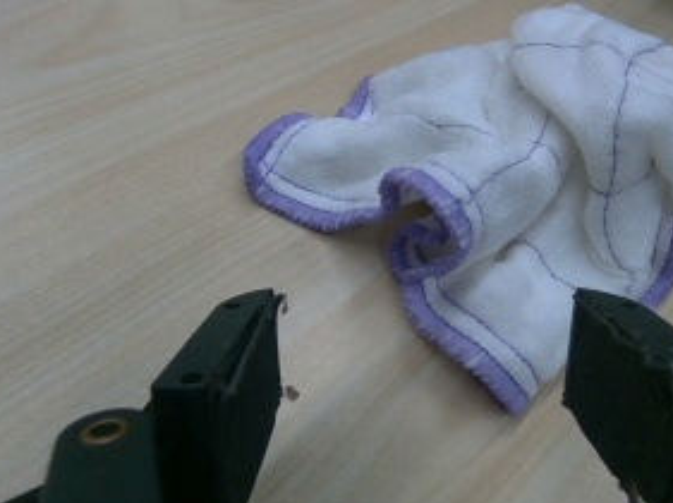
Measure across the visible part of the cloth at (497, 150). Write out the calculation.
Real size ≈ 12.1 cm
Endpoints: (397, 66), (667, 292)
Size in pixels = √((667 − 397)² + (292 − 66)²) = 352 px
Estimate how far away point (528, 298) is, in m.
0.154
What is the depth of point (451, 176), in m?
0.144
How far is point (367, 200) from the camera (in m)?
0.168
